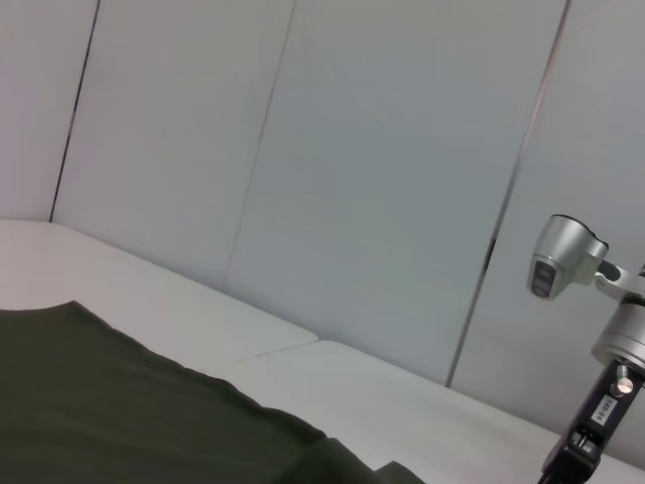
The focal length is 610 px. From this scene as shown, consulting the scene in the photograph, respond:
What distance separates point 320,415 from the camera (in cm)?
59.6

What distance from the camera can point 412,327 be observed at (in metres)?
0.850

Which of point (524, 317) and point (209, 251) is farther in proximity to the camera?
point (209, 251)

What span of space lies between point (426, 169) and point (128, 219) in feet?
1.769

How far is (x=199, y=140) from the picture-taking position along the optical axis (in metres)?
1.019

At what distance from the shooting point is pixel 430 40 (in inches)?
33.25

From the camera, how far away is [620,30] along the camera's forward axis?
742 mm

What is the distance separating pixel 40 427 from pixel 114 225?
0.699 meters

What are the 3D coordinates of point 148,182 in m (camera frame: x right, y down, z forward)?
(-0.288, -0.112, 1.064)

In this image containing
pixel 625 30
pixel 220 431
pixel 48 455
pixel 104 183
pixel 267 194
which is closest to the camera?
pixel 48 455

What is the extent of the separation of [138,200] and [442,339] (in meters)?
0.575

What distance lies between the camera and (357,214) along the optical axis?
890 millimetres

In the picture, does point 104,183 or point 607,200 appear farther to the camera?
point 104,183

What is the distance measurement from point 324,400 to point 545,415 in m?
0.312

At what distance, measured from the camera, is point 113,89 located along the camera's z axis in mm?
1094

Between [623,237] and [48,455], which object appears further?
[623,237]

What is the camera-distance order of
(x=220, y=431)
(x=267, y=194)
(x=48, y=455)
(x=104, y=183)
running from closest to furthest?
(x=48, y=455), (x=220, y=431), (x=267, y=194), (x=104, y=183)

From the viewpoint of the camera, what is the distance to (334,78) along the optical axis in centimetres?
91.1

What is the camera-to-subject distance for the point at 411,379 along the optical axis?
802mm

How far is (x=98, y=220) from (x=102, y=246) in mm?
69

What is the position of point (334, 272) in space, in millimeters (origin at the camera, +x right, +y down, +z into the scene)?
(27, 39, 905)

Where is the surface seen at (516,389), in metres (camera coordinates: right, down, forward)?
(0.256, 0.183, 0.789)

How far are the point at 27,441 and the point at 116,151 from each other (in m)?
0.759
